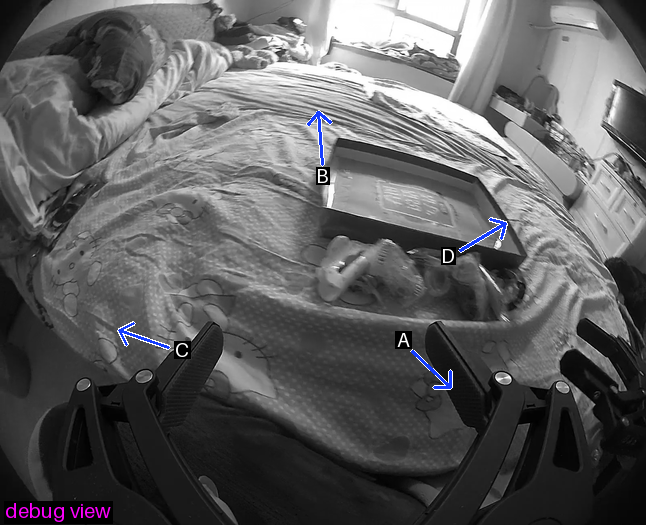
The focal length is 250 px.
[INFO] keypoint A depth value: 3.1 in
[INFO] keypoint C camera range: 6.5 in
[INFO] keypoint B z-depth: 24.3 in
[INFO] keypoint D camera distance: 13.1 in
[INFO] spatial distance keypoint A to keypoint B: 27.9 in
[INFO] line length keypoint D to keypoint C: 21.1 in
